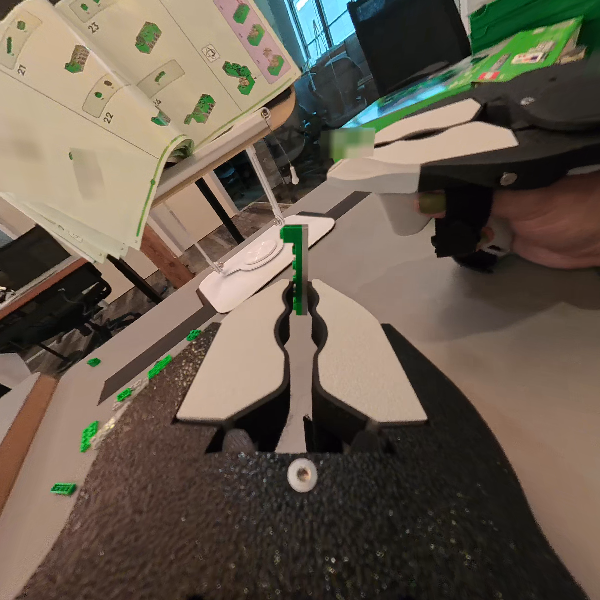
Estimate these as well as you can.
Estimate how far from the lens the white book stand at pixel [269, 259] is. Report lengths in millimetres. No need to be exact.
386

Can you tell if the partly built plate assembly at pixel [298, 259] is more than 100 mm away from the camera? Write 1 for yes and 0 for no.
1

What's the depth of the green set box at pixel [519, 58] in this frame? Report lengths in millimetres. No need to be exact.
332

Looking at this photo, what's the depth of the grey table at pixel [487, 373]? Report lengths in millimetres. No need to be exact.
150

